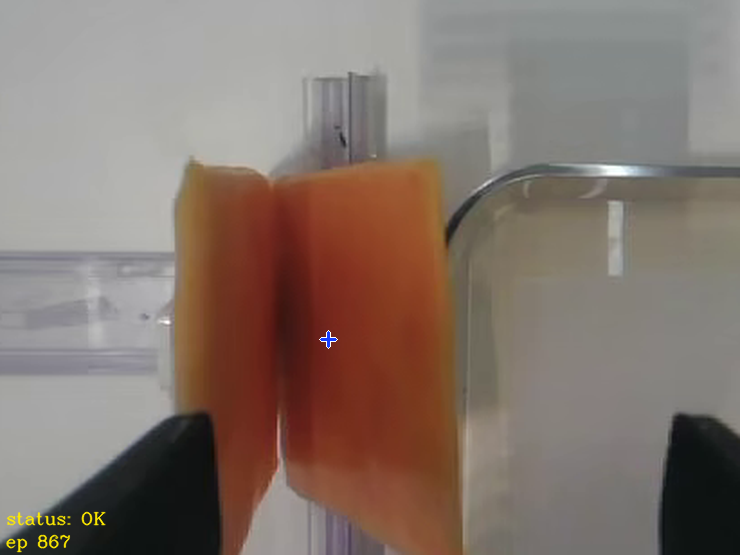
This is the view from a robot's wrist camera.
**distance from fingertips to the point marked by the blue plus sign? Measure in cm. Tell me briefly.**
8.3 cm in a straight line.

